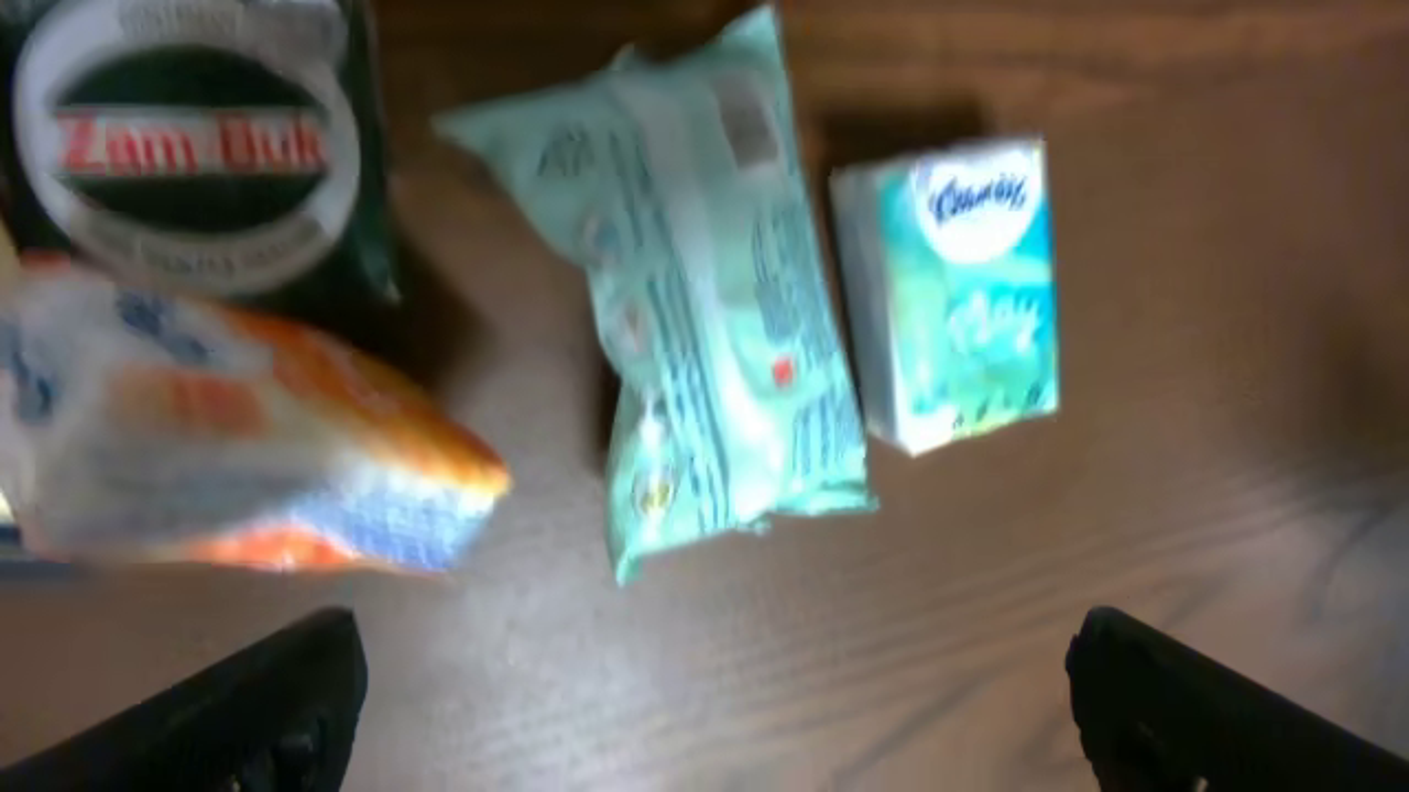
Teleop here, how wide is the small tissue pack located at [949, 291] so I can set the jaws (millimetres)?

53 millimetres

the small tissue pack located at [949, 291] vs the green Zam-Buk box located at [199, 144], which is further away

The small tissue pack

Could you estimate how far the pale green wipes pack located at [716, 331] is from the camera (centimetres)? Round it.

15 centimetres

